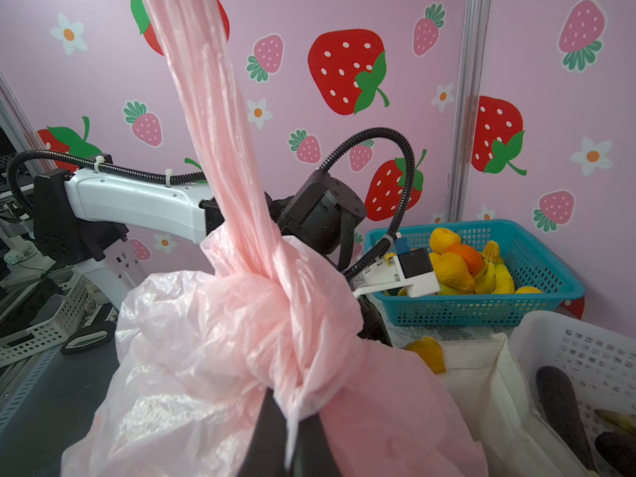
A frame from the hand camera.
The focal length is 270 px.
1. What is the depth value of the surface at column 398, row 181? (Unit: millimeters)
787
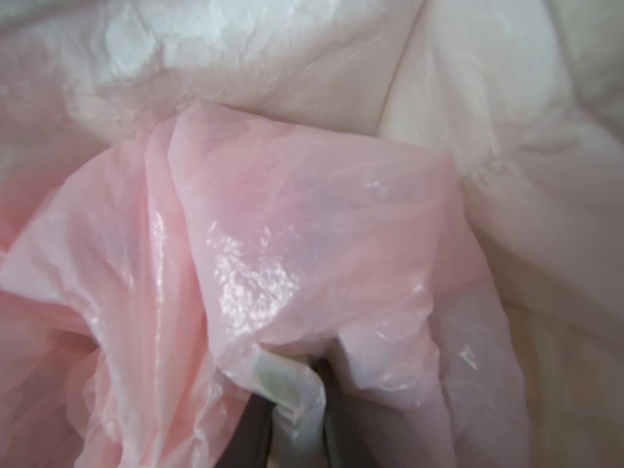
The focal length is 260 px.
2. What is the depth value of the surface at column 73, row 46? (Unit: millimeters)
63
